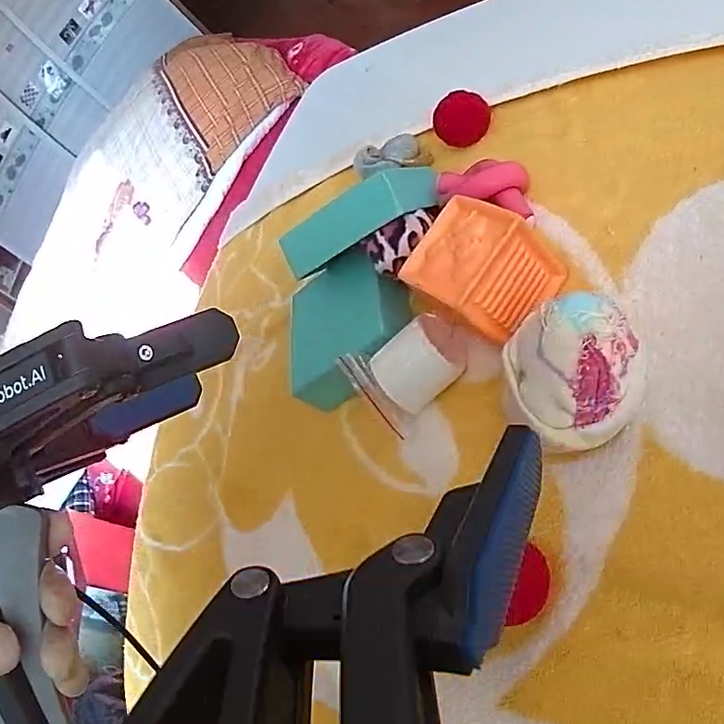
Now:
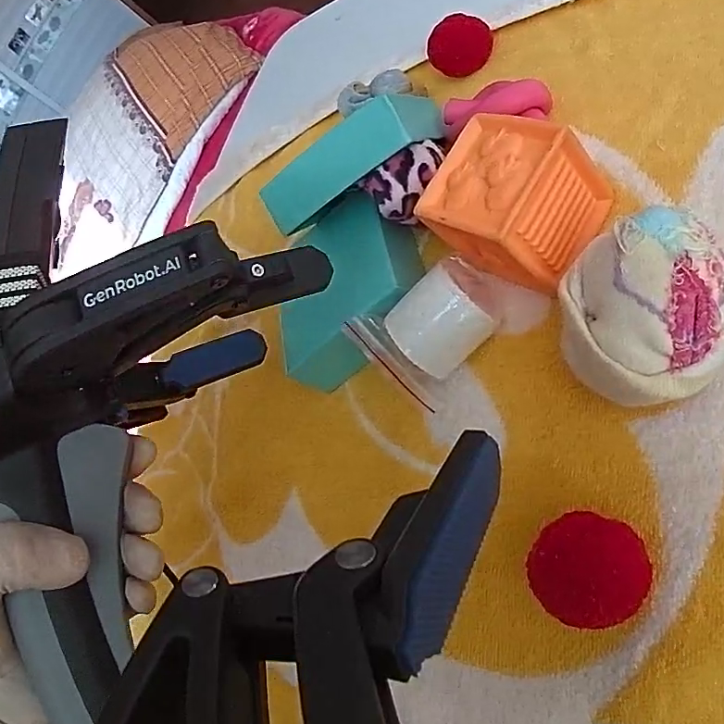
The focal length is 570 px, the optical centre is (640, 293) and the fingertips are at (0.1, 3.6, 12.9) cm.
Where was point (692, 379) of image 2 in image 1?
[593, 435]
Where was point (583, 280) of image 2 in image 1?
[518, 346]
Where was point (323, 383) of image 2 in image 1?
[321, 404]
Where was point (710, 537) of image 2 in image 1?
[601, 564]
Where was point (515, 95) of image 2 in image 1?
[494, 176]
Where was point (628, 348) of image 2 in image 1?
[543, 405]
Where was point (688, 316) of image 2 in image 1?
[590, 384]
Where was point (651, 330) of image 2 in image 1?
[560, 393]
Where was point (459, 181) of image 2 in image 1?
[435, 253]
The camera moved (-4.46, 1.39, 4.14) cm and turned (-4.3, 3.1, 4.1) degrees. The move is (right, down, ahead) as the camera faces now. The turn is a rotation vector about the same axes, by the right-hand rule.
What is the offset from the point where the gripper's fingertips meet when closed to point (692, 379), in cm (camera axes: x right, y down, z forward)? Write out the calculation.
Same point in image 1: (593, 435)
Lens distortion: small
Corrected for the turn = (593, 435) rotated by (4.3, -3.1, -4.1) degrees = (571, 395)
Parallax in x = 571 − 692 = -121 px
Pixels from centre = 571 − 640 = -69 px
Depth = (focal length × move right − pixels from centre × move ahead) ÷ parallax = (570 × (-4.46) − (-69) × 4.14) ÷ (-121) = (-2542.2 − (-285.66)) ÷ (-121) = -2256.54 ÷ (-121) = 18.6 cm
Right of the camera = (x − centre x) × depth ÷ focal length = (692 − 640) × 18.6 ÷ 570 = 1.7 cm
Down from the camera = (y − centre y) × depth ÷ focal length = (379 − 293) × 18.6 ÷ 570 = 2.8 cm
From the fingertips = (right, down, depth) − fingertips = (1.7, 2.8, 18.6) − (0.1, 3.6, 12.9) = (1.6, -0.8, 5.7) cm
Would closing now pinch that exact spot? no
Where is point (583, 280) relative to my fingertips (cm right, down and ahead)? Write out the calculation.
Same point in image 1: (518, 346)
Lens distortion: small
Corrected for the turn = (518, 346) rotated by (4.3, -3.1, -4.1) degrees = (489, 313)
Parallax in x = 489 − 583 = -94 px
Pixels from centre = 489 − 640 = -151 px
Depth = (focal length × move right − pixels from centre × move ahead) ÷ parallax = (570 × (-4.46) − (-151) × 4.14) ÷ (-94) = (-2542.2 − (-625.14)) ÷ (-94) = -1917.06 ÷ (-94) = 20.4 cm
Right of the camera = (x − centre x) × depth ÷ focal length = (583 − 640) × 20.4 ÷ 570 = -2.0 cm
Down from the camera = (y − centre y) × depth ÷ focal length = (280 − 293) × 20.4 ÷ 570 = -0.5 cm
From the fingertips = (right, down, depth) − fingertips = (-2.0, -0.5, 20.4) − (0.1, 3.6, 12.9) = (-2.1, -4.1, 7.5) cm
Would closing now pinch that exact spot? no
